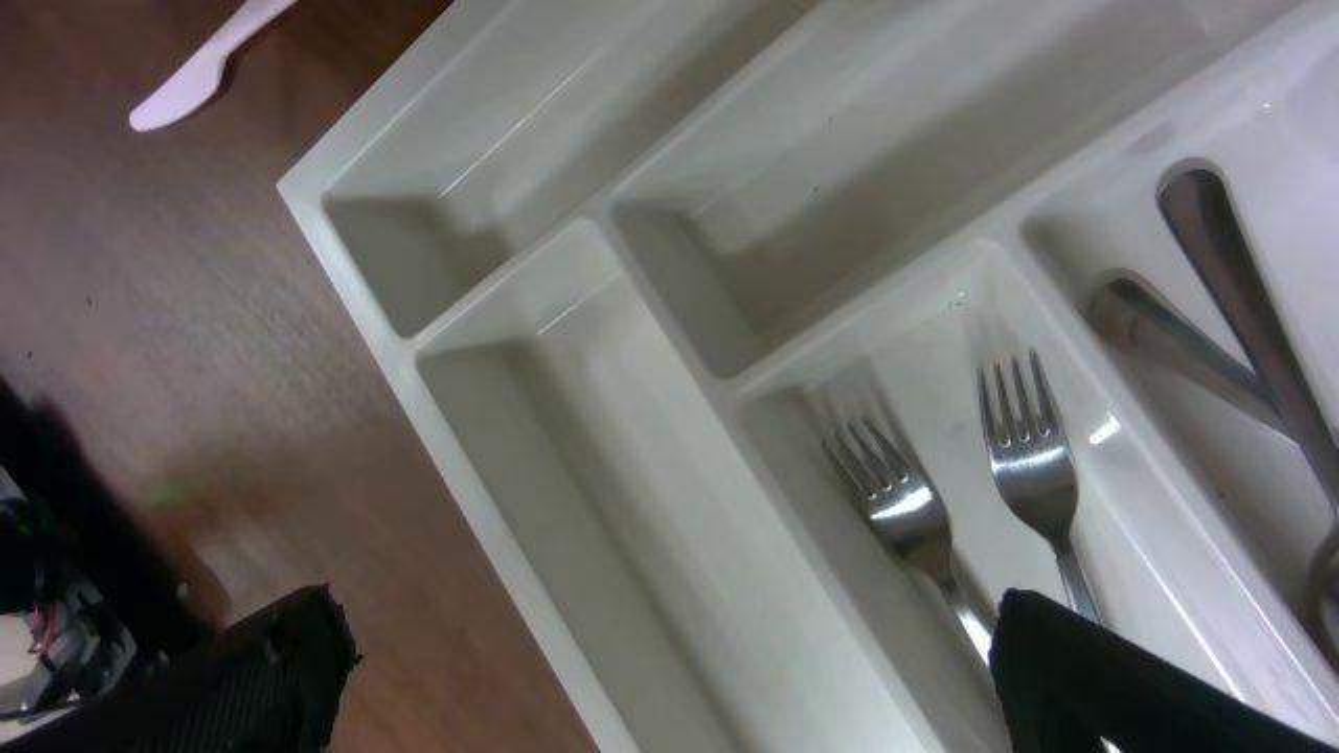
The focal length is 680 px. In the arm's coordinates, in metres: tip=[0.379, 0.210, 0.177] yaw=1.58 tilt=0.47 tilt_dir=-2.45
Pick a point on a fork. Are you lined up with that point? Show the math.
Fork: pixel (1030, 452)
Going straight down, the gripper lands at: (806, 437)
Gap right in the picture ≈ 0.078 m
Gap up in the picture ≈ -0.003 m
Picture right, in the arm's axes = (cos(yaw), sin(yaw)) = (cos(1.58), sin(1.58)) = (-0.009, 1.000)
Picture up, in the arm's axes = (-sin(yaw), cos(yaw)) = (-1.000, -0.009)
Move = gap right * picture right + gap up * picture up = 0.078 * (-0.009, 1.000) + (-0.003) * (-1.000, -0.009) = (0.002, 0.078) m
Goal = tip + move = (0.379, 0.210) + (0.002, 0.078) = (0.381, 0.288) m
Distance to move = sqrt(0.002^2 + 0.078^2) = 0.078 m
Lined up (within 0.02 m)? 0.078 >= 0.02, so no
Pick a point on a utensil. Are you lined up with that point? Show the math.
Utensil: pixel (189, 90)
Going straight down, the gripper lands at: (806, 437)
Gap right in the picture ≈ -0.331 m
Gap up in the picture ≈ 0.169 m
Picture right, in the arm's axes = (cos(yaw), sin(yaw)) = (cos(1.58), sin(1.58)) = (-0.009, 1.000)
Picture up, in the arm's axes = (-sin(yaw), cos(yaw)) = (-1.000, -0.009)
Move = gap right * picture right + gap up * picture up = -0.331 * (-0.009, 1.000) + 0.169 * (-1.000, -0.009) = (-0.166, -0.333) m
Goal = tip + move = (0.379, 0.210) + (-0.166, -0.333) = (0.213, -0.123) m
Distance to move = sqrt((-0.166)^2 + (-0.333)^2) = 0.372 m
Lined up (within 0.02 m)? 0.372 >= 0.02, so no
